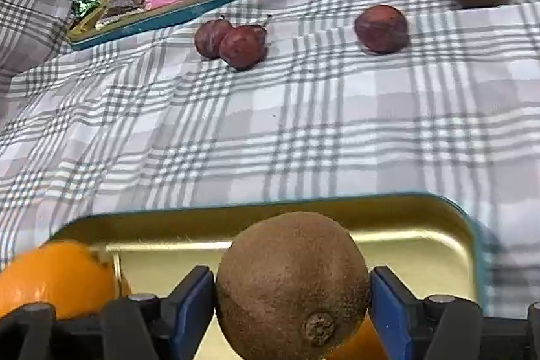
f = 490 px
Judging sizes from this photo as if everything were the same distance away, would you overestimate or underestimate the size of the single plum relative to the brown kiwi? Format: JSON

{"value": "underestimate"}

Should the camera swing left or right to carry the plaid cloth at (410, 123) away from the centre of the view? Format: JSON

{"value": "left"}

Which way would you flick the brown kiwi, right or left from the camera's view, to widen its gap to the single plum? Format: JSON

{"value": "left"}

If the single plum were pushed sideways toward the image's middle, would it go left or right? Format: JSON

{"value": "left"}

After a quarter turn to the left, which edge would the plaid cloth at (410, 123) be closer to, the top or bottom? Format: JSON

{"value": "top"}

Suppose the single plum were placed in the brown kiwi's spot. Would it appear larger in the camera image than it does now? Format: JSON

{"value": "yes"}

